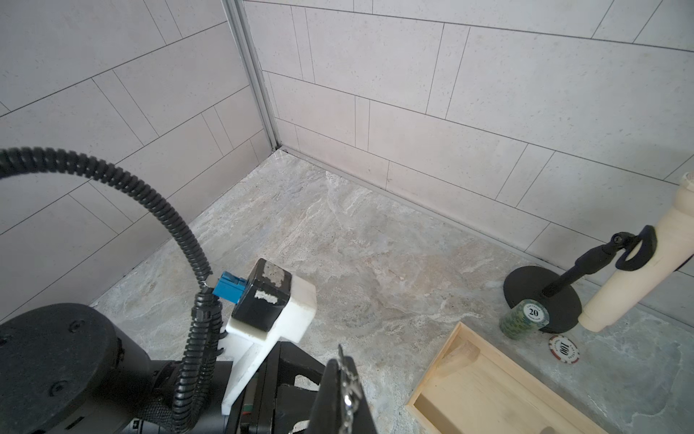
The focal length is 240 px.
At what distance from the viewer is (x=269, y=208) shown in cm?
63.0

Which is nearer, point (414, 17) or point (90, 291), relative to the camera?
point (414, 17)

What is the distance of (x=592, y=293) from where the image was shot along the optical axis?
1.423 ft

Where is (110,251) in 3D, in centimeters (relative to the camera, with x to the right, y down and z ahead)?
(-52.7, 4.6, 56.8)

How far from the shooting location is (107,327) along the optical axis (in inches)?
5.34

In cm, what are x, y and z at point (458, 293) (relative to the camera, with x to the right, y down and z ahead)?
(23.3, 11.2, 46.3)

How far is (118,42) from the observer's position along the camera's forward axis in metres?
0.450

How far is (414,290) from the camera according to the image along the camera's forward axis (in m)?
0.474

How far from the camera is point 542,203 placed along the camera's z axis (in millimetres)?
431

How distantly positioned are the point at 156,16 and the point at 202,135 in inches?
8.78

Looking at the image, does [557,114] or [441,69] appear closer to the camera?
[557,114]

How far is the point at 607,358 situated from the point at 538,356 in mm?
100

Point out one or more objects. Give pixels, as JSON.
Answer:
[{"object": "necklace", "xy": [346, 383]}]

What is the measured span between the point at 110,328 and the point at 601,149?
0.558 metres

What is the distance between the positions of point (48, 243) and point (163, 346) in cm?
30.2

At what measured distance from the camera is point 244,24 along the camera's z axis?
0.576 m

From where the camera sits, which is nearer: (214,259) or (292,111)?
(214,259)

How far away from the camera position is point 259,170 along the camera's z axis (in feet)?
2.364
